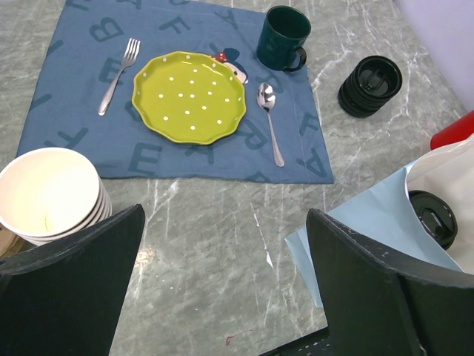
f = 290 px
Question: Compared with the takeout coffee, is the blue placemat at pixel x=67, y=126 on the right or the left in the picture?
Answer: left

Question: For the pale blue paper bag at pixel x=378, y=219, the stationary target, which direction must the yellow-green dotted plate at pixel x=189, y=97 be moved horizontally in the image?
Answer: right

Question: When the dark green mug is the comparison point, does the pale blue paper bag at pixel x=378, y=219 sit closer to the camera or farther from it?
Answer: closer

Question: Does the yellow-green dotted plate at pixel x=189, y=97 measure wider than 290 millimetres? True or false?
Answer: false

Question: From the camera's point of view, does the blue placemat at pixel x=67, y=126 need to move closer or farther to get to the pale blue paper bag at pixel x=378, y=219?
Answer: closer

